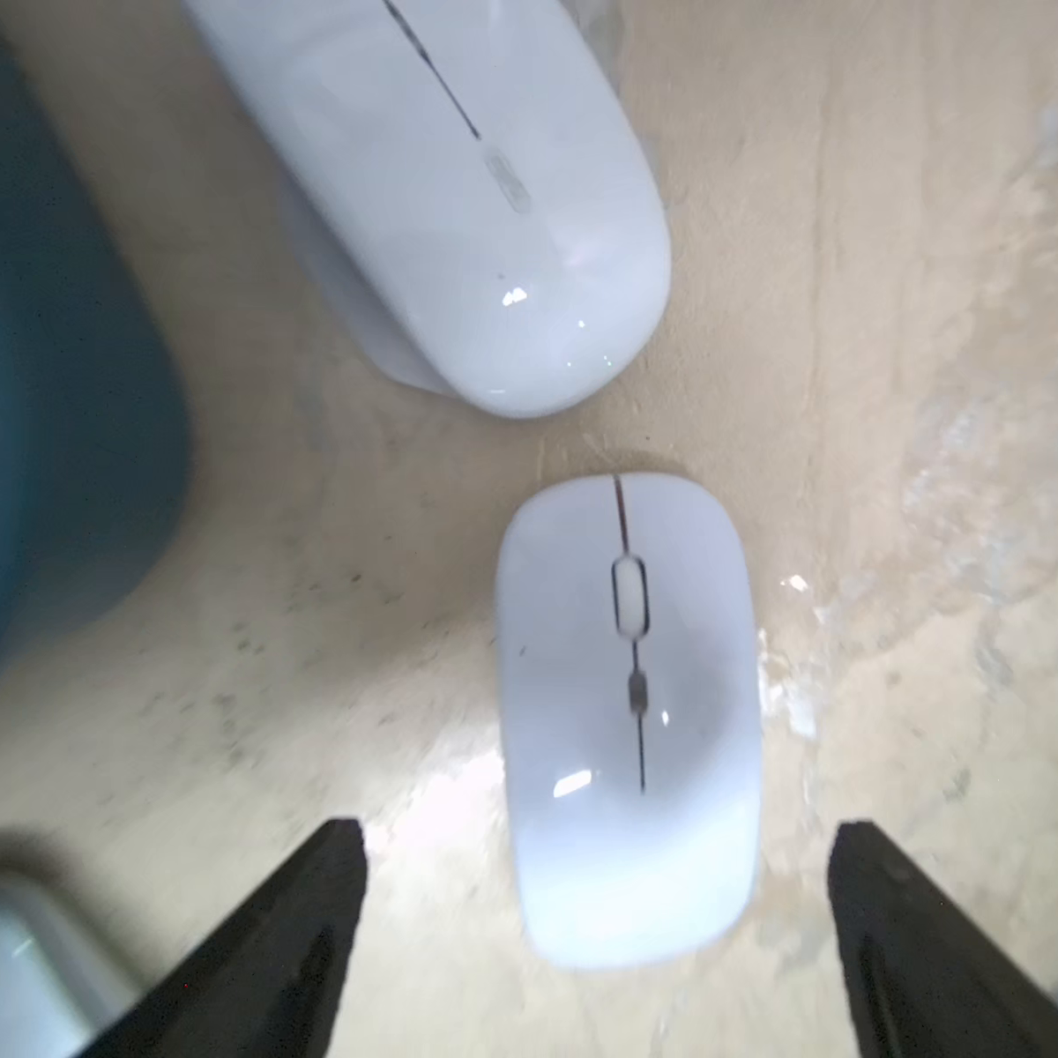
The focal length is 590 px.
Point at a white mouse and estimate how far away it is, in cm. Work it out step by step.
Pixel: (623, 578)
Edge pixels: (617, 475), (643, 963)
Size in pixels = √((643 - 617)² + (963 - 475)²) = 489 px
Actual size ≈ 10.5 cm
Distance = focal length · actual size / size in pixels = 590 · 10.5 / 489 = 12.7 cm
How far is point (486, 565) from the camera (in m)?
0.129
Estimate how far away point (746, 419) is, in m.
0.134
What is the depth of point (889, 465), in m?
0.142
